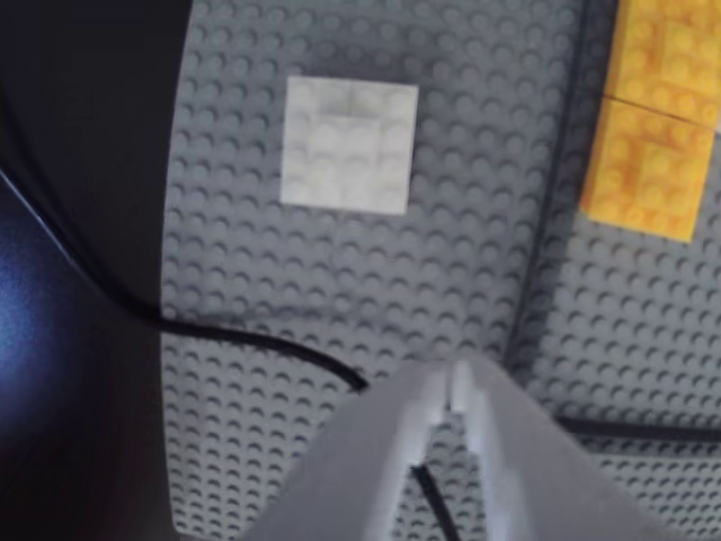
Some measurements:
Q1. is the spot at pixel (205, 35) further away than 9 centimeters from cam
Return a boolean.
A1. True

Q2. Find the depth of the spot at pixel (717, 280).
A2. Estimated at 17.8 centimeters.

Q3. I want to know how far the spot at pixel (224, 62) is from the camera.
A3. Approximately 16.9 centimeters.

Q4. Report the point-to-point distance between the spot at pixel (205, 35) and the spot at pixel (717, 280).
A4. Roughly 25.5 centimeters.

